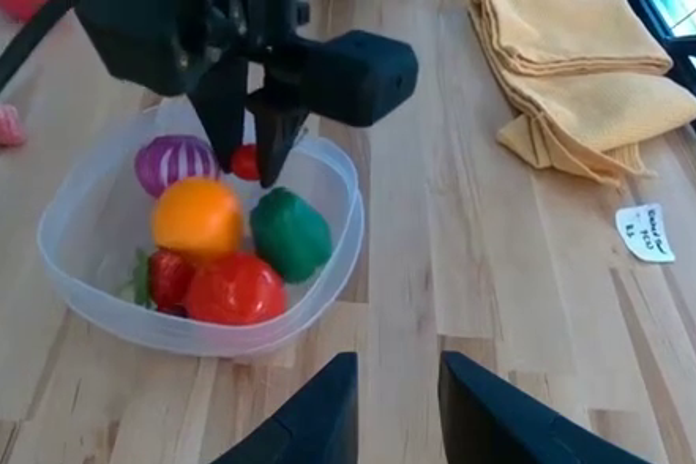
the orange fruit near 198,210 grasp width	4.9 centimetres.
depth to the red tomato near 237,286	27.5 centimetres.
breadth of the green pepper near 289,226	5.0 centimetres.
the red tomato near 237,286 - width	5.1 centimetres.
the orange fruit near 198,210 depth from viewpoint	28.4 centimetres.
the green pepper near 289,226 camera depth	29.0 centimetres.
